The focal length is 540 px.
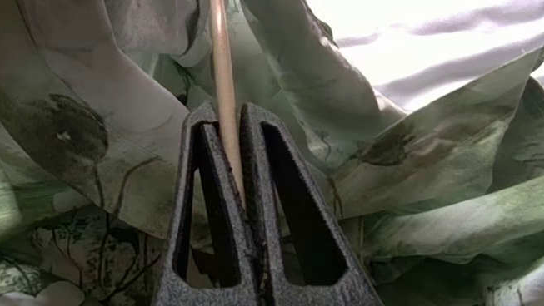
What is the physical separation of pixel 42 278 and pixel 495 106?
229 mm

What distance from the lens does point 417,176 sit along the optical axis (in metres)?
0.25

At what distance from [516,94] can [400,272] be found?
0.318ft

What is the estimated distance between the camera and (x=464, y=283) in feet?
0.88

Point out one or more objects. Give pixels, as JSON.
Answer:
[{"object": "hanger", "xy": [219, 16]}]

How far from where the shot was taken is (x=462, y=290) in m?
0.27

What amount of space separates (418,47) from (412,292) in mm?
175

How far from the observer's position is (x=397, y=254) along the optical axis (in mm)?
251

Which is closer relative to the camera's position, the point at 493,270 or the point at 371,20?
the point at 493,270

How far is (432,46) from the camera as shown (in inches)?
14.72

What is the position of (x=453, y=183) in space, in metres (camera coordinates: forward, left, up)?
(0.250, -0.079, -0.013)

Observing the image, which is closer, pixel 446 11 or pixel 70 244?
pixel 70 244

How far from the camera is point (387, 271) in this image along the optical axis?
0.27 m

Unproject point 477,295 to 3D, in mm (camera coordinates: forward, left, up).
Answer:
(261, -92, -65)

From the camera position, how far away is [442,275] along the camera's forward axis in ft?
0.89

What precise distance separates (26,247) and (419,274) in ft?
0.67

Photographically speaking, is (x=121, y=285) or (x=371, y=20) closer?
(x=121, y=285)

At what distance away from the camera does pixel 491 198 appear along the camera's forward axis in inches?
9.71
